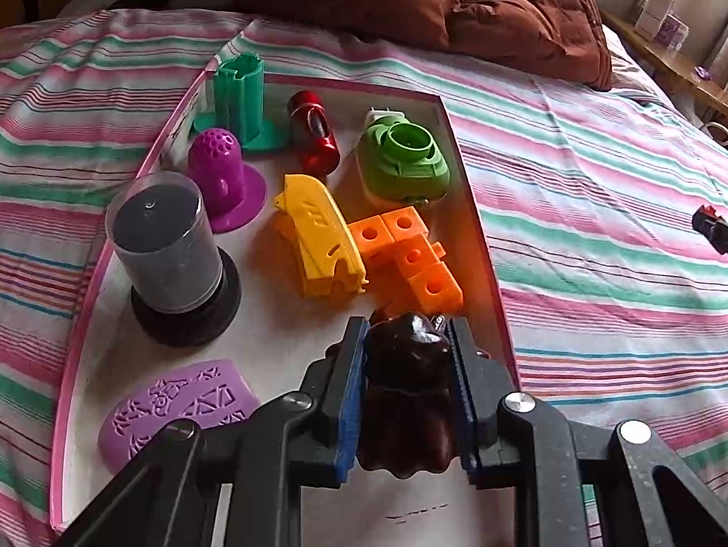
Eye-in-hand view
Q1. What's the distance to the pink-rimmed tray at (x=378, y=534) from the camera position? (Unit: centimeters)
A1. I'd estimate 12.1 centimeters.

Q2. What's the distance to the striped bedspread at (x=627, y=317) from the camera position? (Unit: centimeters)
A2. I'd estimate 23.7 centimeters.

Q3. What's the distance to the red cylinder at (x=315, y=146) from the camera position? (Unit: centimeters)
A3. I'd estimate 23.0 centimeters.

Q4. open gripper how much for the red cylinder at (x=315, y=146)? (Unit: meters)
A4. I'd say 0.026 meters.

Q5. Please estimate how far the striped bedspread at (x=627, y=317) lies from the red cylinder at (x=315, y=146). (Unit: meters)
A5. I'd say 0.240 meters.

